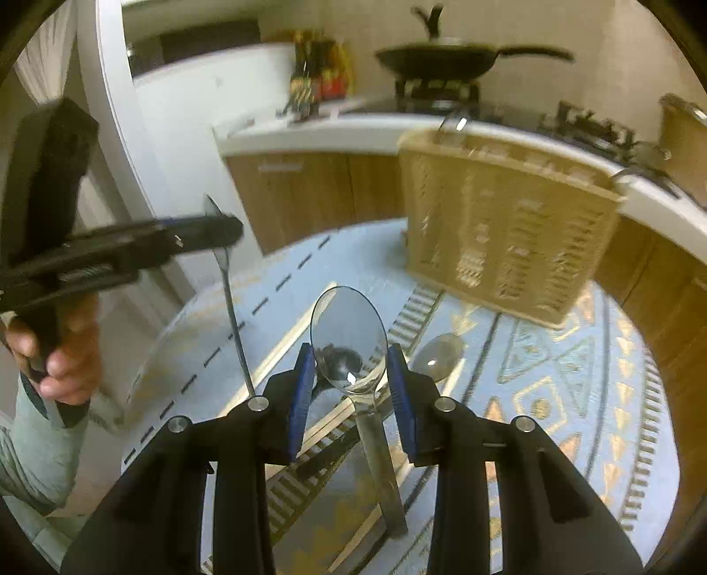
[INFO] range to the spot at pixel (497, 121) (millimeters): 365
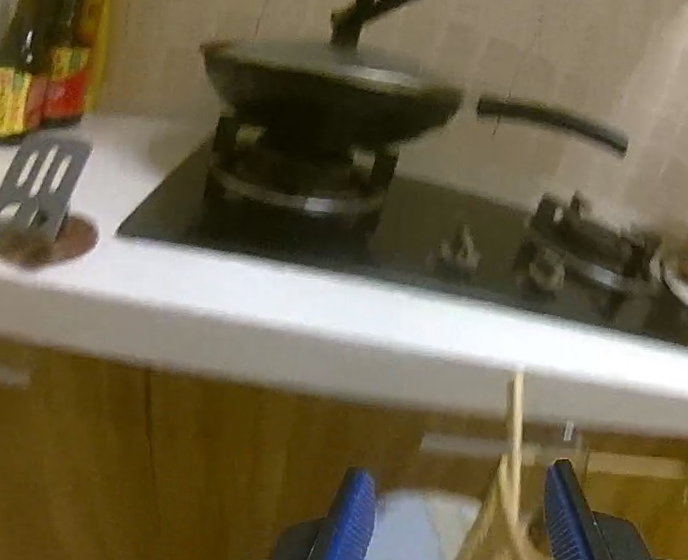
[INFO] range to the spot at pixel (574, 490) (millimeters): 92
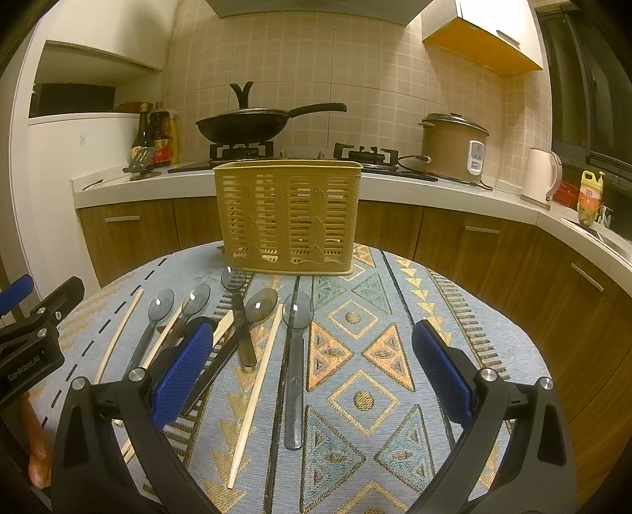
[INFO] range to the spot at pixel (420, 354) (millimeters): 97
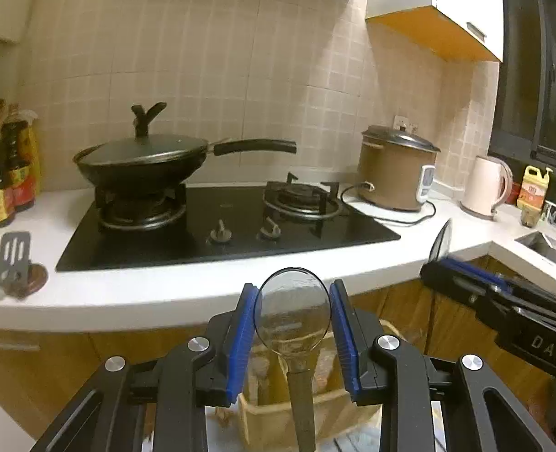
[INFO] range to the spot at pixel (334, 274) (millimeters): 466
